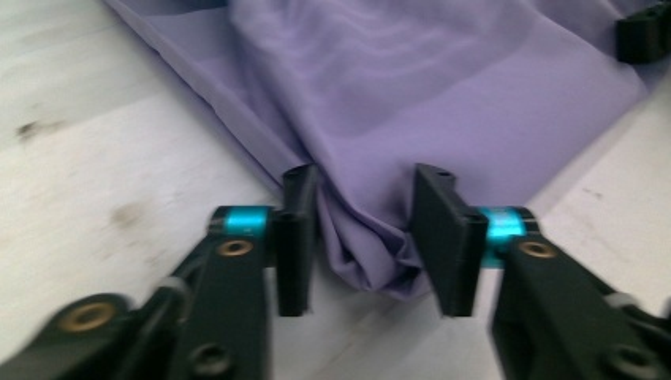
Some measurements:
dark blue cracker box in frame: No
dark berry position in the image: Dark berry not found
